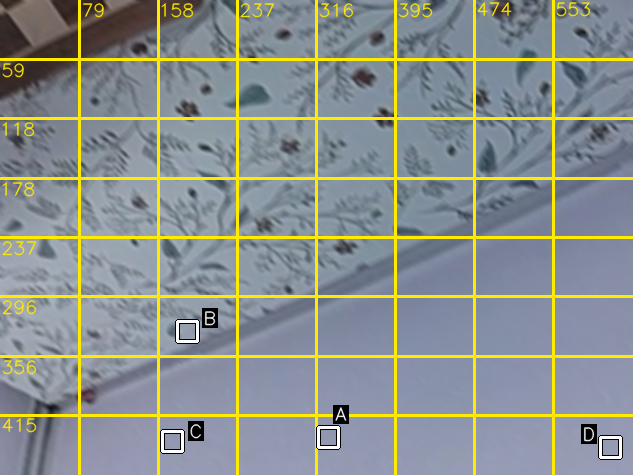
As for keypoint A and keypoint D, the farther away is keypoint A.
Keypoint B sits 67.1 cm from the camera.
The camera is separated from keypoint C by 69.0 cm.
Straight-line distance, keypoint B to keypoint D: 42.8 cm.
